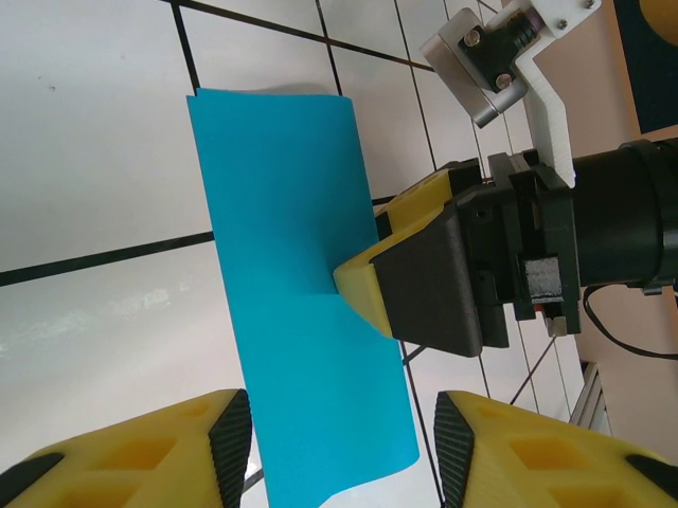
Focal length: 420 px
> Is it pixel (18, 191) or pixel (309, 380) that's farther from the camera? Tell me briefly.
pixel (309, 380)
> Is it pixel (17, 184) or pixel (564, 176) that's farther from the camera? Tell me briefly.
pixel (564, 176)
> Is it pixel (227, 41) or pixel (574, 94) that's farther from the camera? Tell me briefly.
pixel (574, 94)
> Find out if pixel (452, 168) is farther than 0.1 m from the camera
Write 1 for yes and 0 for no.
1
> What is the Euclidean distance between pixel (18, 191) and pixel (17, 184)? Tell me briefly.
Roughly 0.002 m.
> What's the as-the-crow-flies distance from pixel (574, 94) to pixel (309, 380)? Tell me briefly.
Somewhere around 0.567 m.
